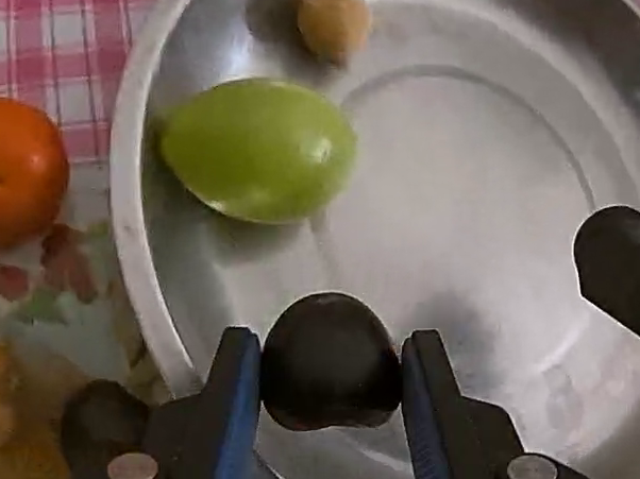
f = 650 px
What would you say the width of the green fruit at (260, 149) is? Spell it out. five centimetres
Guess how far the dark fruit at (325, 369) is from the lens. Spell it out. eleven centimetres
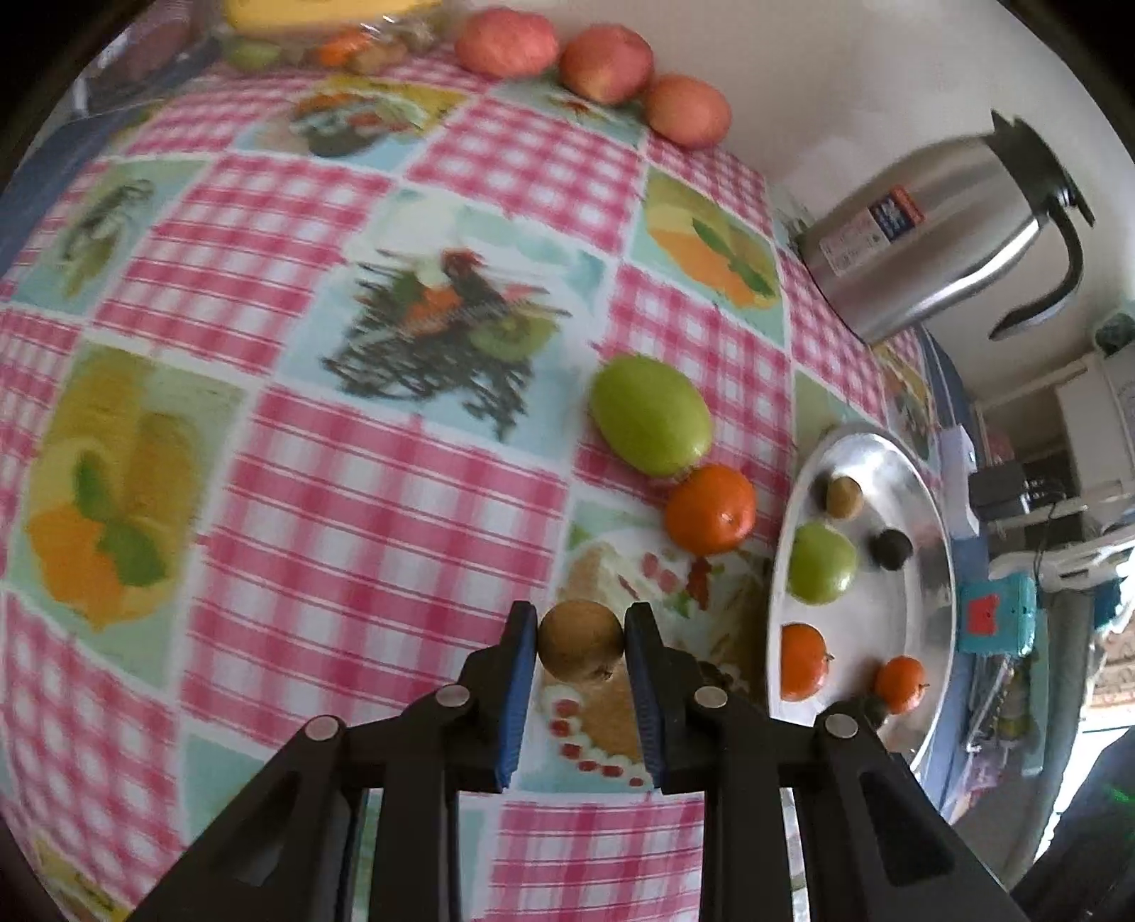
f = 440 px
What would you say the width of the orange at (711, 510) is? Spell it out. four centimetres
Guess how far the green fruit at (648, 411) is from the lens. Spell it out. fifteen centimetres
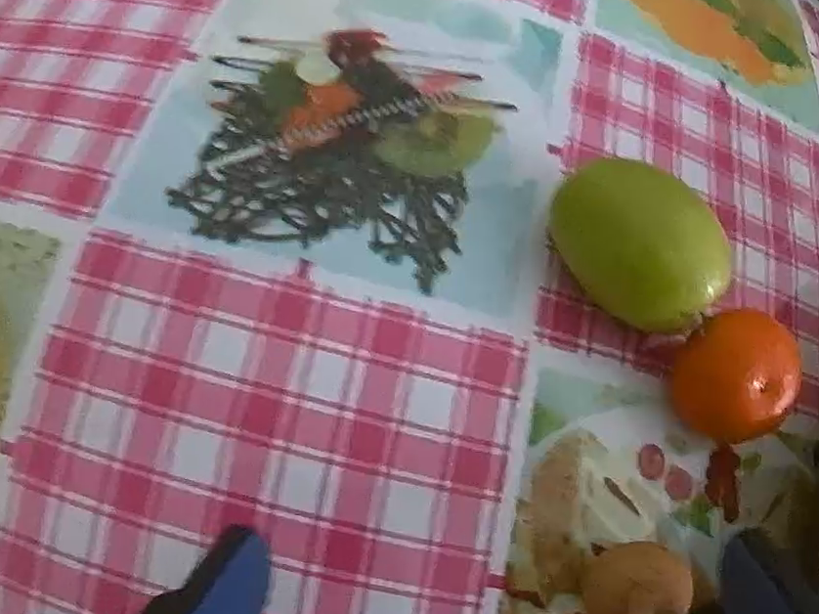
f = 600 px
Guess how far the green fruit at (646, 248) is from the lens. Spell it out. fourteen centimetres
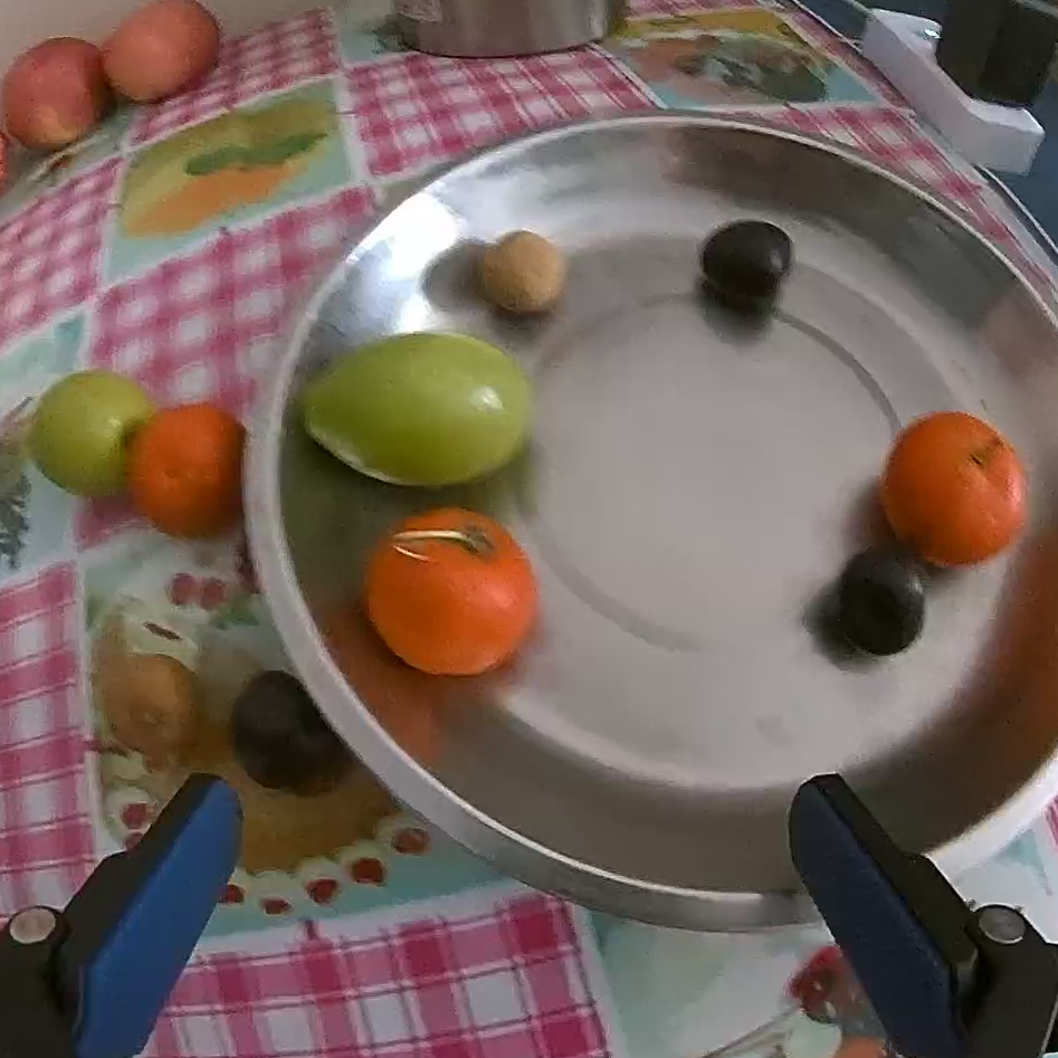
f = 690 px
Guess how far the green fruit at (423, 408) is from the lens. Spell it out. fifteen centimetres
